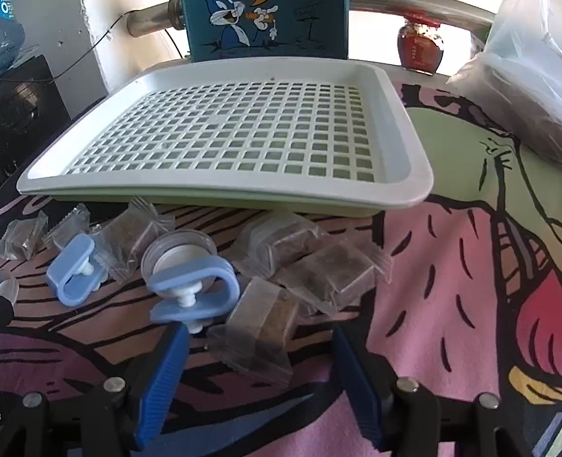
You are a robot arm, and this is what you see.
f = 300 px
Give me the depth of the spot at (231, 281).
roughly 4.8in
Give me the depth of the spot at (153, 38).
roughly 21.5in
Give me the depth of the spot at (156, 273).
roughly 4.8in
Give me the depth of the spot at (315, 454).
roughly 3.5in
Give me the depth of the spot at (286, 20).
roughly 14.7in
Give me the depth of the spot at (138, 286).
roughly 5.8in
